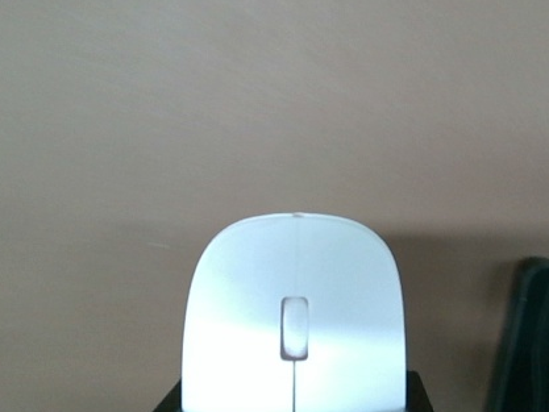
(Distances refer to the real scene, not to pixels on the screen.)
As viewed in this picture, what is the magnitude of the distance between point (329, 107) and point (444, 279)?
0.315 feet

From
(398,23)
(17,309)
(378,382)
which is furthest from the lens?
(17,309)

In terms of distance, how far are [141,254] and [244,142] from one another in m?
0.071

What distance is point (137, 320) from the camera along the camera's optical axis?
0.820ft

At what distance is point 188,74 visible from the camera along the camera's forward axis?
233 millimetres

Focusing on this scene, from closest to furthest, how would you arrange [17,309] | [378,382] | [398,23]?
[378,382]
[398,23]
[17,309]

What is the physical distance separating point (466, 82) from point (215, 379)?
16.8 centimetres

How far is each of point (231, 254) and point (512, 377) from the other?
164mm

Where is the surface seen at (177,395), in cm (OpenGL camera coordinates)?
(-2.6, -5.2, -14.3)

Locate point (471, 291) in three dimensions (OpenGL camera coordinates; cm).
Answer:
(9.3, -4.0, -23.2)

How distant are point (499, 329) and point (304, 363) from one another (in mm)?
148

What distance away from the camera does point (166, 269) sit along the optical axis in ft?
0.805

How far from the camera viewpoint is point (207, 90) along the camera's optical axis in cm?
23.3

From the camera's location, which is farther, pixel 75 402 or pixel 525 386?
pixel 75 402

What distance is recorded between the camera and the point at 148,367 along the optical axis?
25.3cm

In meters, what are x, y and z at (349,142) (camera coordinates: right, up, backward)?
(0.034, 0.029, -0.229)

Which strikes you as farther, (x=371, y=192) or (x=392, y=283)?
(x=371, y=192)

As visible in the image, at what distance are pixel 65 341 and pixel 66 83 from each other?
0.397 ft

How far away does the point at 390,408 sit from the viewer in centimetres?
12.5

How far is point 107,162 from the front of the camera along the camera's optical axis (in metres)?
0.242

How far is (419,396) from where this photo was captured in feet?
0.440

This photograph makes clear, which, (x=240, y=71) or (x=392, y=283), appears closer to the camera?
(x=392, y=283)

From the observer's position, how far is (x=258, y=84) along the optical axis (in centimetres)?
23.0
